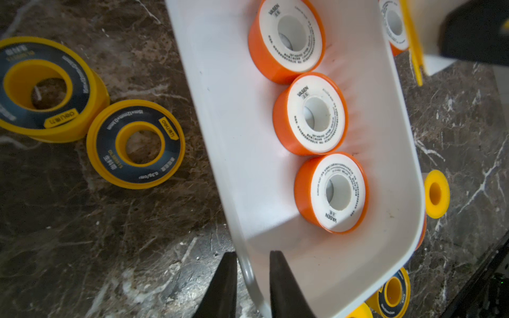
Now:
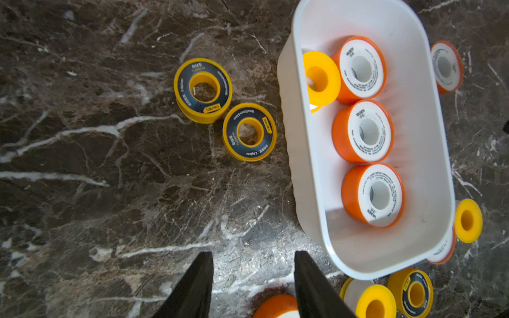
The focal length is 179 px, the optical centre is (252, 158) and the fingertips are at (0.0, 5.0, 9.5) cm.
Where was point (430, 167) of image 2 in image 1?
[392, 148]
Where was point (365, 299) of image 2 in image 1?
out of view
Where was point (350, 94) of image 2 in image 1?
[282, 68]
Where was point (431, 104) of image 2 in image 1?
[386, 69]
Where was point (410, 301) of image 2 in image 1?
[387, 301]
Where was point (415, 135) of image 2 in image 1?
[372, 111]
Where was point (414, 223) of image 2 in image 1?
[381, 220]
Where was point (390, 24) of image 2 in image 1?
out of view
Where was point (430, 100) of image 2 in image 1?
[385, 65]
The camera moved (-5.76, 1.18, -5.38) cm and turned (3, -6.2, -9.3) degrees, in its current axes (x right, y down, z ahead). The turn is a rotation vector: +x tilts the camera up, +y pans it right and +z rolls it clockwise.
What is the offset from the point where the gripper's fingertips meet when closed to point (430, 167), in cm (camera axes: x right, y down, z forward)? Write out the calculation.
In image 1: (392, 148)
Lens distortion: small
With the camera's turn undone = (392, 148) rotated by (-3, 6.2, 9.3) degrees = (425, 184)
Disparity in y = 184 - 167 = 17 px
Pixels from centre = 184 - 158 = 26 px
Depth = (focal length * move down - pixels from centre * move ahead) / disparity = (179 * 1.18 - 26 * (-5.38)) / 17 = (211.22 - (-139.88)) / 17 = 351.1 / 17 = 20.7 cm
Right of the camera ≈ 20.7 cm
Down from the camera ≈ 0.9 cm
Offset = (right, down, depth) - fingertips = (20.7, 0.9, 20.7) - (0.0, 5.0, 9.5) = (20.7, -4.1, 11.2) cm
Between the fingers? no
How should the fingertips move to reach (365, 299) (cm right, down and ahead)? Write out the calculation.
In image 1: out of view, so can't triangulate
Depth ≈ 19.9 cm
Right of the camera ≈ 12.6 cm
Down from the camera ≈ 14.7 cm
Offset = (right, down, depth) - fingertips = (12.6, 14.7, 19.9) - (0.0, 5.0, 9.5) = (12.6, 9.7, 10.4) cm
Between the fingers? no
